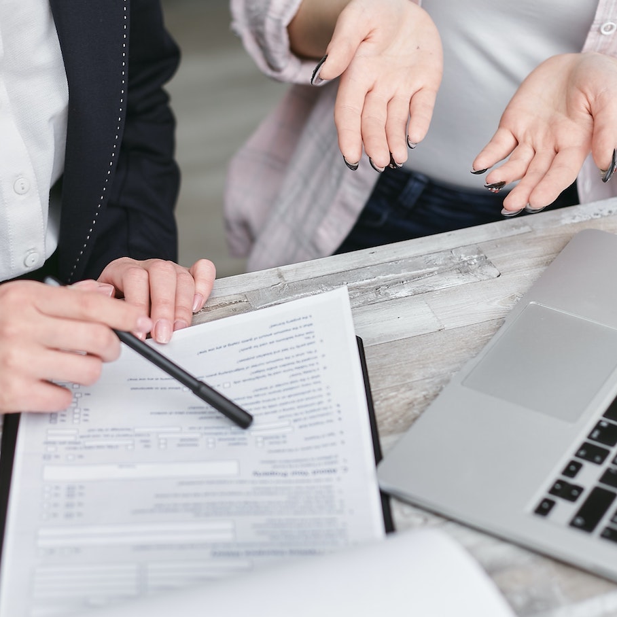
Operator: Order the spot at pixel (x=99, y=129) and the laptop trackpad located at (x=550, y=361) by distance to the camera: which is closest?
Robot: The laptop trackpad located at (x=550, y=361)
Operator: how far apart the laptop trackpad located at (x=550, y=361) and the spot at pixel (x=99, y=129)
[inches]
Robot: 15.4 inches
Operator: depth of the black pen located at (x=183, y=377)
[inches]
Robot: 25.3 inches
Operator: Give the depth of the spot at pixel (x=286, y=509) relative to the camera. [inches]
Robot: 23.3 inches
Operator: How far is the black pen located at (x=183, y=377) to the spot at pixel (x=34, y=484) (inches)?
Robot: 4.1 inches
